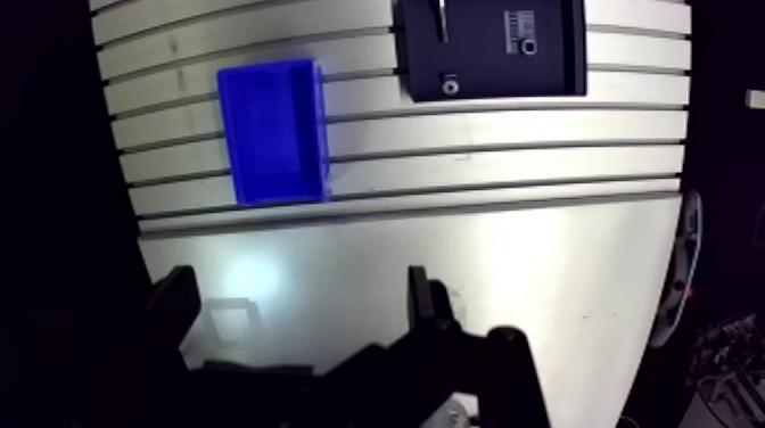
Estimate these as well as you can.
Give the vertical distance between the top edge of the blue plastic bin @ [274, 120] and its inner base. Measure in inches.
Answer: 2.8
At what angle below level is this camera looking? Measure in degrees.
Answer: 68
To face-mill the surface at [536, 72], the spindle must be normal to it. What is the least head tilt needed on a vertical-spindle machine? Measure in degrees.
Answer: 2
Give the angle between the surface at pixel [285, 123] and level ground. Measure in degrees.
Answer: 2
